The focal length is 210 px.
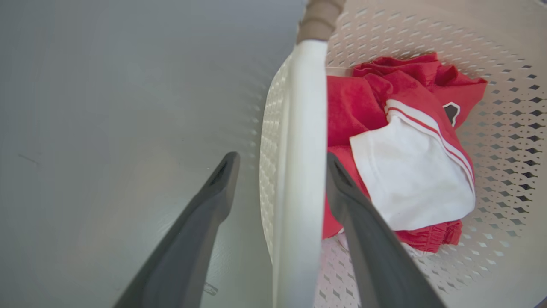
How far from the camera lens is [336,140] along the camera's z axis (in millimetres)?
180

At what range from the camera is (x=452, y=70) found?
0.663 ft

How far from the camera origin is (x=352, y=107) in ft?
0.575
